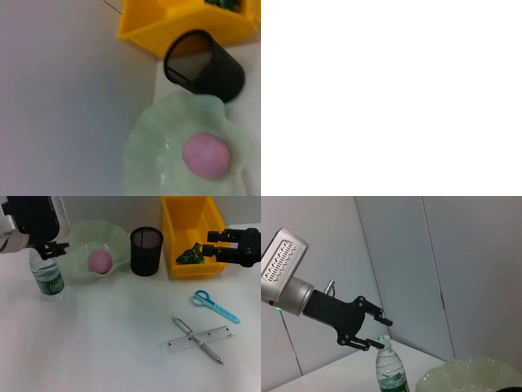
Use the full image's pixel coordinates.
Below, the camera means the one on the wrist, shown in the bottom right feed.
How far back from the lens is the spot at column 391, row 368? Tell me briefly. About 49.2 cm from the camera.
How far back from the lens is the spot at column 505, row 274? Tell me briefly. About 44.8 cm from the camera.
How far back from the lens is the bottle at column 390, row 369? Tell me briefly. About 49.2 cm from the camera.
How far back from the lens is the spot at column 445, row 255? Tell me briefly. About 57.0 cm from the camera.
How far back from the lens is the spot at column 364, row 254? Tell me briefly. About 93.0 cm from the camera.
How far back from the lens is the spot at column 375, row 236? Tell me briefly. About 84.5 cm from the camera.
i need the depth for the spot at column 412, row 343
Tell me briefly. Looks like 85.1 cm.
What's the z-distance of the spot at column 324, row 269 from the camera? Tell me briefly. Approximately 85.9 cm.
